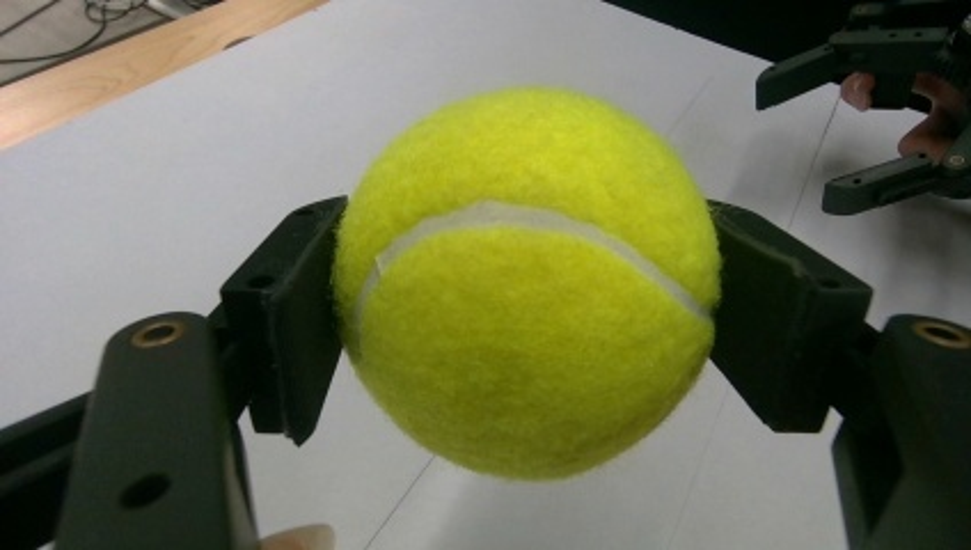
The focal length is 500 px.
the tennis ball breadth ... 5 centimetres
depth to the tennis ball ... 6 centimetres
